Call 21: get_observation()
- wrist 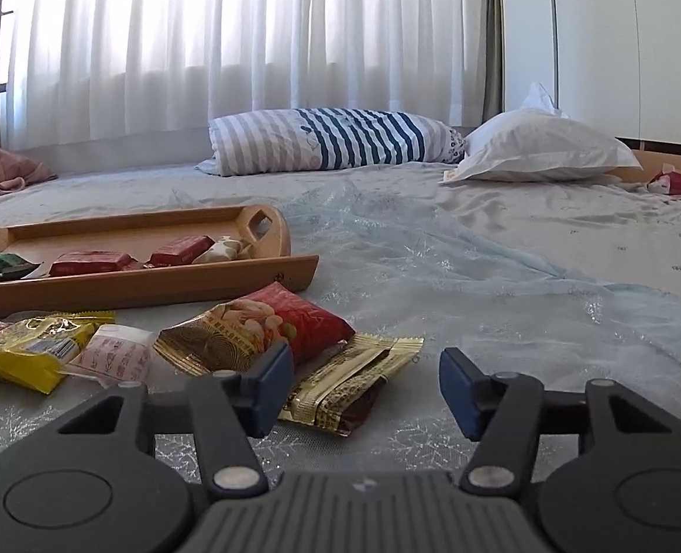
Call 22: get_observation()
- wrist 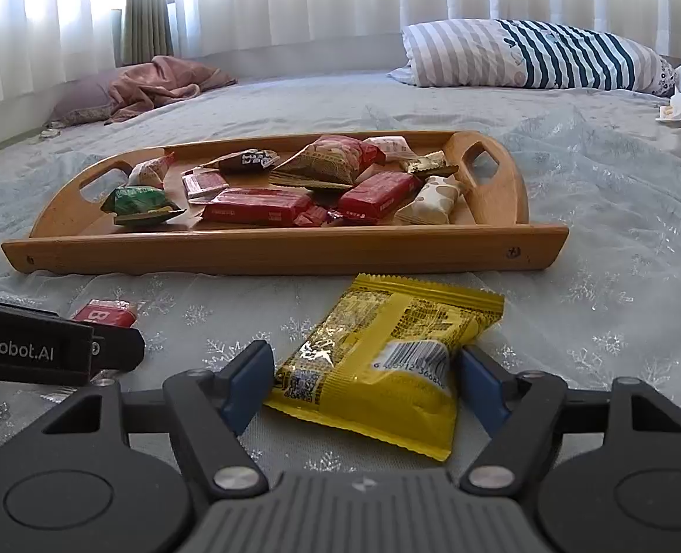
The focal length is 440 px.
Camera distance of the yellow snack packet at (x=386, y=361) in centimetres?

Somewhere near 13.2 cm.

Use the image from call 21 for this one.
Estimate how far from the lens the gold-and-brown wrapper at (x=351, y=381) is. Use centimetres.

Estimated at 17.9 cm.

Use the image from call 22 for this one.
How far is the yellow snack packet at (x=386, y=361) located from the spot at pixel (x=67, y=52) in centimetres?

Roughly 157.9 cm.

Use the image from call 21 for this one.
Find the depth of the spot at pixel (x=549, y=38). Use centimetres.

It's roughly 132.6 cm from the lens.

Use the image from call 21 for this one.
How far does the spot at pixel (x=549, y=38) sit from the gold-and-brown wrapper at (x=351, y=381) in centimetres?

approx 166.8 cm

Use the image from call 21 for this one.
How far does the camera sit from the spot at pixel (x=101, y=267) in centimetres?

Somewhere near 31.8 cm.

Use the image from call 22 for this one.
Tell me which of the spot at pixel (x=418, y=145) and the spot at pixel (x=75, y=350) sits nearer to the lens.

the spot at pixel (x=75, y=350)

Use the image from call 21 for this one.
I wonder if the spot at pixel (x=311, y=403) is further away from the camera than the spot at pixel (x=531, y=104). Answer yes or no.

no

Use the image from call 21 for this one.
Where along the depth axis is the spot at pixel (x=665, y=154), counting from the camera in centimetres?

Roughly 95.7 cm from the viewpoint.

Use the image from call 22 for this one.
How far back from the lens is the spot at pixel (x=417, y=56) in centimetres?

Close to 106.0 cm.

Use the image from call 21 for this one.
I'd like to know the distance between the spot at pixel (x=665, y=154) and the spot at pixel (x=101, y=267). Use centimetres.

I'd say 133.0 cm.

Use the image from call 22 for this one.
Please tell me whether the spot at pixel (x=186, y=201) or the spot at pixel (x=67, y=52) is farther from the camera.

That would be the spot at pixel (x=67, y=52).

